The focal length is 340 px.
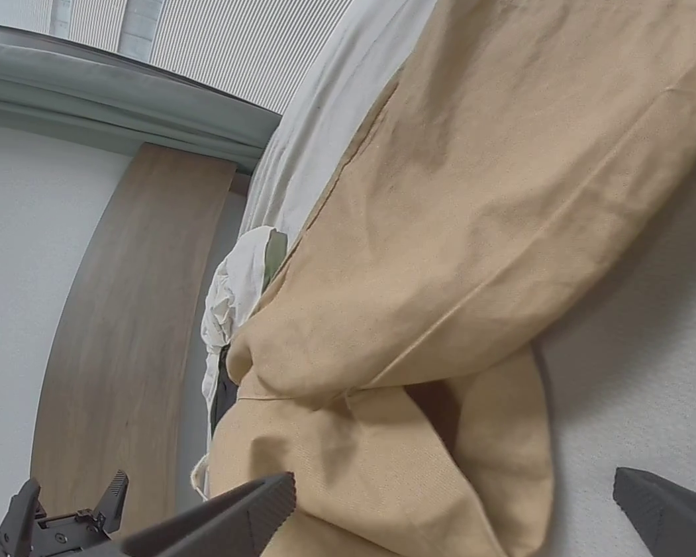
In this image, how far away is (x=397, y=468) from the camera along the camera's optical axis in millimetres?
99

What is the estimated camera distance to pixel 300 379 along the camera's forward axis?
0.132 meters

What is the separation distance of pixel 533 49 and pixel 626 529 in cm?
19.0

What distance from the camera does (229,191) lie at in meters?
1.394

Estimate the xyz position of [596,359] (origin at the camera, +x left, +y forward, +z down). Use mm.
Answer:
(-68, 76, 22)

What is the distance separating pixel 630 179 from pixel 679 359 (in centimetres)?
4.6

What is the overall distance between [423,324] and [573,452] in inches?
2.29

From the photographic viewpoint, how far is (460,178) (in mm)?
158

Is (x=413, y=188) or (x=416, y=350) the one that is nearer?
(x=416, y=350)

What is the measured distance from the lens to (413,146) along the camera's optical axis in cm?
19.8

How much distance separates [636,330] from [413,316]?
62 mm

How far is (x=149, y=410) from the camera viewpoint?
2.792 feet

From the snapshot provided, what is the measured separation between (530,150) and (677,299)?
0.266 ft

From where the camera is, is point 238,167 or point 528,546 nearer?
point 528,546

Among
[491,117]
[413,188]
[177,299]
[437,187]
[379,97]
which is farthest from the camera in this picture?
[177,299]

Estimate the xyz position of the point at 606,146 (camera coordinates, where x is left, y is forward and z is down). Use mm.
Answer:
(-60, 65, -34)

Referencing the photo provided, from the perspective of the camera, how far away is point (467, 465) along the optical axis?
9.7 cm

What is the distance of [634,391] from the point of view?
0.064m

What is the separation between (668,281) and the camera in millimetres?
61

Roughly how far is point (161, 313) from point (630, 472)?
113.0 cm

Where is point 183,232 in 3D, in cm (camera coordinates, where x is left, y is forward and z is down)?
(55.8, 116.2, -15.7)

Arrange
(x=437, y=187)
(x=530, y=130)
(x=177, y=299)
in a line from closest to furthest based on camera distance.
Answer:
(x=530, y=130), (x=437, y=187), (x=177, y=299)

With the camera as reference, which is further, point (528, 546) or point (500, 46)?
point (500, 46)
